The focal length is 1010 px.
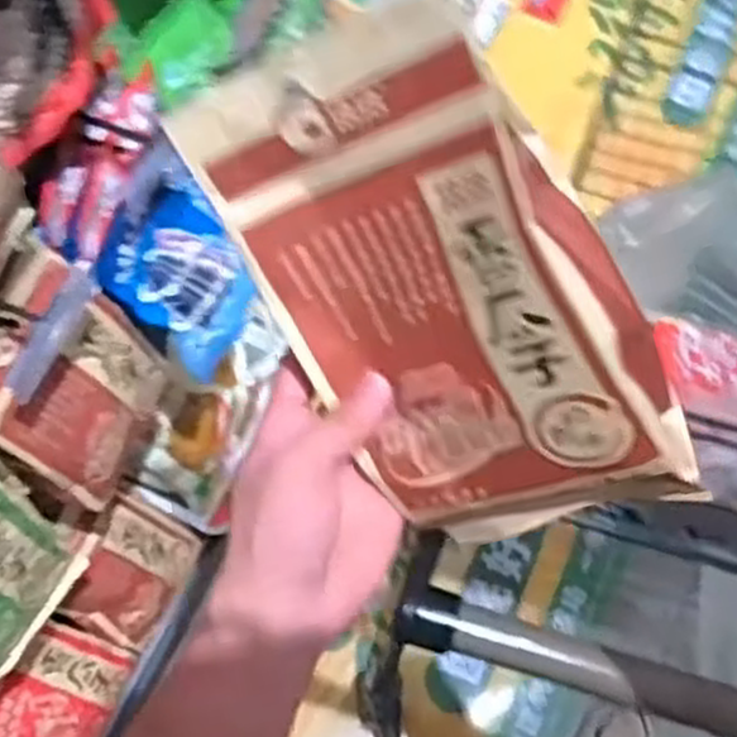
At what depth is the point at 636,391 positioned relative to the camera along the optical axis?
377 mm

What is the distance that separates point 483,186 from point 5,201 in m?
0.37

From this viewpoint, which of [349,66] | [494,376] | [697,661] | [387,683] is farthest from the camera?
[697,661]

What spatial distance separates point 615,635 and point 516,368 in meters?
1.14

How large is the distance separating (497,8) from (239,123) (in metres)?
1.25

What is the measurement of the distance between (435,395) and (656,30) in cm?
155.9

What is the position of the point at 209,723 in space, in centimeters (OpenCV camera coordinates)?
(-6.0, 13.4, 37.9)

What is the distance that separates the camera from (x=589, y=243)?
36.9cm

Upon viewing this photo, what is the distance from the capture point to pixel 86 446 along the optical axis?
0.84 meters

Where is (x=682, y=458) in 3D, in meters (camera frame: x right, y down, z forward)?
(0.123, 0.035, 0.399)

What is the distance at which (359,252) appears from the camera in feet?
1.29

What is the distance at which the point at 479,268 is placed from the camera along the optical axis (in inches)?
14.34

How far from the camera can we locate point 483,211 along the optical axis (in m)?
0.35

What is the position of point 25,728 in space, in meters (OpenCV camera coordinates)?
(-0.362, 0.381, 1.062)

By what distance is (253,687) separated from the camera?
38.9 centimetres

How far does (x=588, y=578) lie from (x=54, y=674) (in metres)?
0.73

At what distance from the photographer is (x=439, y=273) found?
1.258 ft

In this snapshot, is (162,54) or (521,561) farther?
(521,561)

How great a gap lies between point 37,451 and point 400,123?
21.03 inches

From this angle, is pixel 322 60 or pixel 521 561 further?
pixel 521 561

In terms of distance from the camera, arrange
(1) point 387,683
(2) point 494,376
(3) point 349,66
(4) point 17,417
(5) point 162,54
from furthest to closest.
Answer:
(1) point 387,683
(5) point 162,54
(4) point 17,417
(2) point 494,376
(3) point 349,66

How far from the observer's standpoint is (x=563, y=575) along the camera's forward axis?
1425 mm
